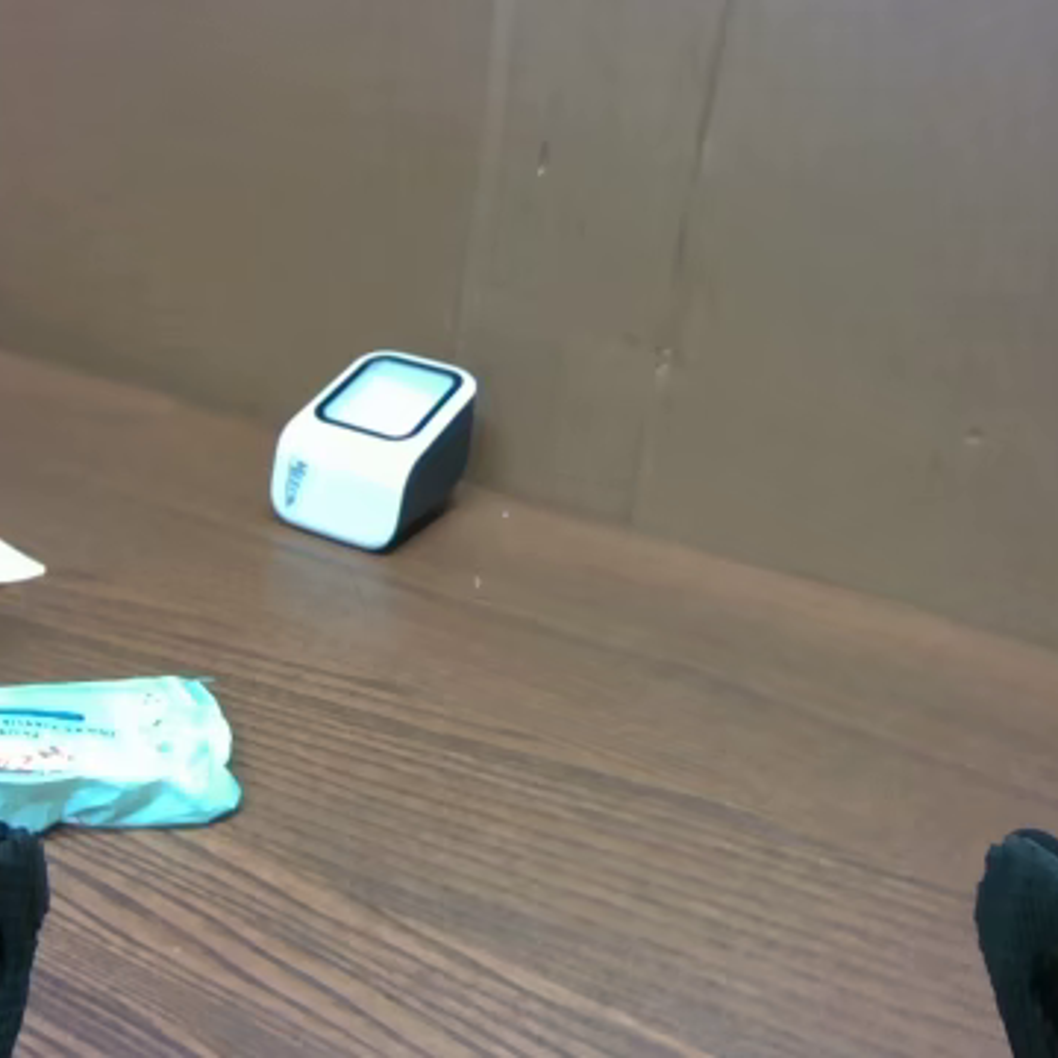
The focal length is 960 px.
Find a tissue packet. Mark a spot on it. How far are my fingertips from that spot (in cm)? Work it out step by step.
Where the fingertips would meet: pixel (527, 875), depth ≈ 9.5 cm
Tissue packet: pixel (89, 753), depth ≈ 34.3 cm
Ahead = object depth − fingertip depth = 34.3 − 9.5 = 24.8 cm
Right of the fingertips ≈ -15.9 cm
Down from the fingertips ≈ 4.8 cm
Total distance = √(ahead² + right² + down²) = √(24.8² + (-15.9)² + 4.8²) = 29.8 cm
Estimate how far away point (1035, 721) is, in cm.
50.7
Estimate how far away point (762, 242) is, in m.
0.572
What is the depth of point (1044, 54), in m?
0.487
